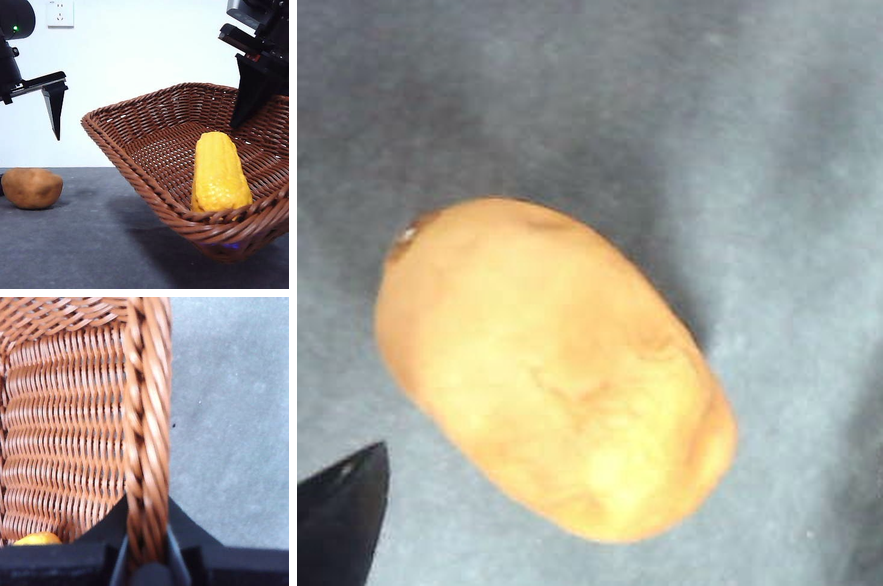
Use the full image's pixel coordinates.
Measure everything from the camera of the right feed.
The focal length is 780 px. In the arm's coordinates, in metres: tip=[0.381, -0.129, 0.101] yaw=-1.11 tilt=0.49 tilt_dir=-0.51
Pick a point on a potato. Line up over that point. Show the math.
Potato: pixel (552, 369)
Where the gripper would land: (579, 424)
Gap right in the image: about -0.005 m
Gap up in the image: about 0.012 m
Image right, in the arm's axes = (cos(yaw), sin(yaw)) = (cos(-1.11), sin(-1.11)) = (0.445, -0.896)
Image up, in the arm's axes = (-sin(yaw), cos(yaw)) = (0.896, 0.445)
Move = gap right * image right + gap up * image up = -0.005 * (0.445, -0.896) + 0.012 * (0.896, 0.445) = (0.009, 0.010) m
Target = tip + move = (0.381, -0.129) + (0.009, 0.010) = (0.390, -0.119) m
Length of the move = sqrt(0.009^2 + 0.010^2) = 0.013 m
Lined up already (within 0.02 m)? 0.013 < 0.02, so yes
